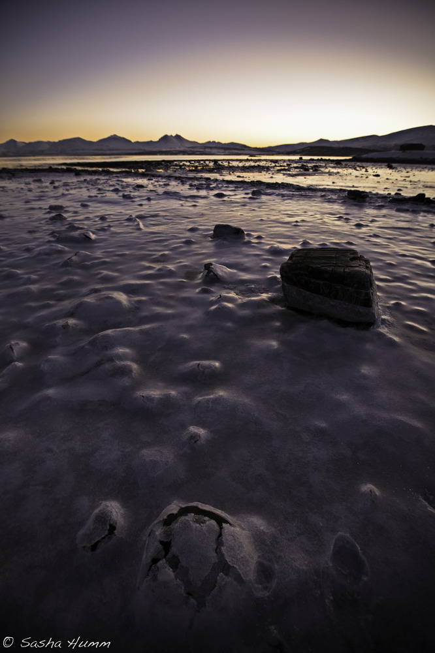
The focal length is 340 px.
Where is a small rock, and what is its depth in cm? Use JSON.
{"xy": [101, 525], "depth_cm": 82.2}
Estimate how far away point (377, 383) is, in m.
1.261
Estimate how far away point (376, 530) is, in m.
0.834
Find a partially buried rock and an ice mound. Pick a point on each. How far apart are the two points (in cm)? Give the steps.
Partially buried rock: at (330, 284), depth ≈ 163.0 cm
Ice mound: at (198, 578), depth ≈ 72.1 cm
Difference in the image plane ≈ 93.3 cm
Depth difference = 163.0 - 72.1 = 90.9 cm
Total distance = √(difference in the image plane² + depth difference²) = √(93.3² + 90.9²) = 130.3 cm
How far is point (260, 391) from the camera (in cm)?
121.6
